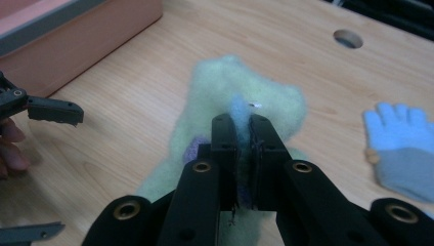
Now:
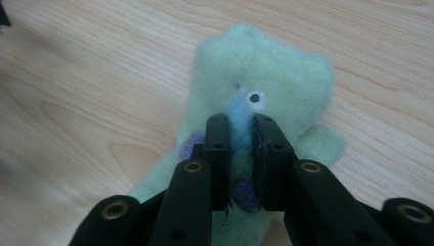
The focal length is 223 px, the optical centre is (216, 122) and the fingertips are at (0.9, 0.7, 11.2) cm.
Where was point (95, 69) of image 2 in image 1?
[121, 142]
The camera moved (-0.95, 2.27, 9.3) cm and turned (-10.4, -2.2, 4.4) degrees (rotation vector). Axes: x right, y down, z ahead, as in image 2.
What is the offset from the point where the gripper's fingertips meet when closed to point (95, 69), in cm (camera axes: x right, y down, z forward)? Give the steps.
Same point in image 1: (121, 142)
Lens distortion: small
Corrected for the turn = (121, 142) rotated by (10.4, 2.2, -4.4) degrees = (131, 108)
Parallax in y = 108 - 69 = 39 px
Pixels from centre = 108 - 122 = -14 px
Depth = (focal length · move down - pixels from centre · move ahead) / parallax = (223 · 2.27 - (-14) · 9.3) / 39 = (506.21 - (-130.2)) / 39 = 636.41 / 39 = 16.3 cm
Right of the camera = (x - centre x) · depth / focal length = (95 - 216) · 16.3 / 223 = -8.8 cm
Down from the camera = (y - centre y) · depth / focal length = (69 - 122) · 16.3 / 223 = -3.9 cm
From the fingertips = (right, down, depth) - fingertips = (-8.8, -3.9, 16.3) - (0.9, 0.7, 11.2) = (-9.7, -4.6, 5.1) cm
Between the fingers? no
